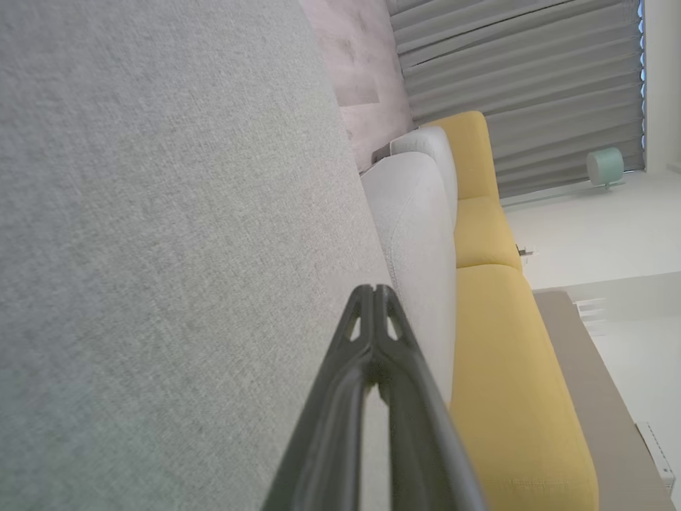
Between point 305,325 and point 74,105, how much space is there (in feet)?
0.502

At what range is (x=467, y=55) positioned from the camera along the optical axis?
3.096 m

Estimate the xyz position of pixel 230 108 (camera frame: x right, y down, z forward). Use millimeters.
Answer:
(-61, -82, 202)

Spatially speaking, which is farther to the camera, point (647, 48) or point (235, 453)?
point (647, 48)

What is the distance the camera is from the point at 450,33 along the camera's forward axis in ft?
10.060

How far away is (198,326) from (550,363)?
1150mm

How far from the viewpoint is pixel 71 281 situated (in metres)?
0.116

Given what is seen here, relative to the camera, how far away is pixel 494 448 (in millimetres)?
782

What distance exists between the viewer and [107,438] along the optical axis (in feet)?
0.382

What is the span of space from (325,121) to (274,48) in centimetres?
8.1

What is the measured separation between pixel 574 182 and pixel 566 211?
2.616ft

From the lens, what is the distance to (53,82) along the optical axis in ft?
0.402

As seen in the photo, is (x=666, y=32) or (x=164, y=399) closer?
(x=164, y=399)

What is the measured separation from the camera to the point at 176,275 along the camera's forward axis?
0.150 meters

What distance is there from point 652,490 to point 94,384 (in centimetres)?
129.6

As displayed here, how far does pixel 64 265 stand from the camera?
116mm

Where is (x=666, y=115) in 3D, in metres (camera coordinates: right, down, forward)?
(2.841, -1.239, 2.738)

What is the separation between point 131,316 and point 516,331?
124.6 centimetres

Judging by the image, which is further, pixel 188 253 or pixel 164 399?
pixel 188 253

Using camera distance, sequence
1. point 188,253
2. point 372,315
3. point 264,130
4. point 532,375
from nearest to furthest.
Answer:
1. point 372,315
2. point 188,253
3. point 264,130
4. point 532,375

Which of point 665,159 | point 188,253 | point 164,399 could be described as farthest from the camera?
point 665,159

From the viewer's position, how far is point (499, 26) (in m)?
2.932

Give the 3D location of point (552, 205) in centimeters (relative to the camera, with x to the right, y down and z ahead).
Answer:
(186.7, -44.7, 291.4)
